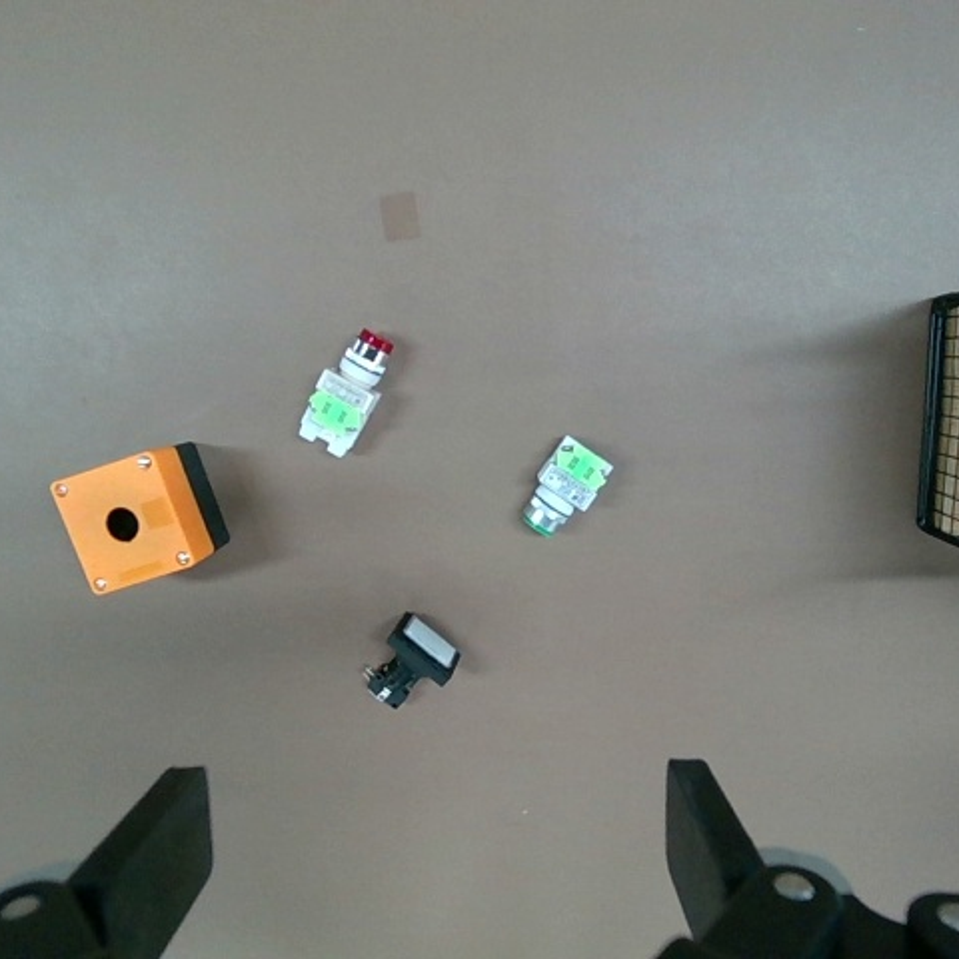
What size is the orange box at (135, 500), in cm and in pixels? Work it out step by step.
Physical span ~ 7.7 cm
Edges: (121, 459), (161, 577)
Span in the image = sqrt((161 - 121)**2 + (577 - 459)**2) = 125 px
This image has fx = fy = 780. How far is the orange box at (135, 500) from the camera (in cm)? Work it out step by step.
Distance from the camera = focal length * physical span / span in the image = 780 * 7.7 / 125 = 48.0 cm
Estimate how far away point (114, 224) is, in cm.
51.3
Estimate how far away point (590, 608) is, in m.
0.549
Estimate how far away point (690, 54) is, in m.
0.484
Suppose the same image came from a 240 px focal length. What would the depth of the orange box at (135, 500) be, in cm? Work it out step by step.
Distance from the camera = focal length * physical span / span in the image = 240 * 7.7 / 125 = 14.8 cm
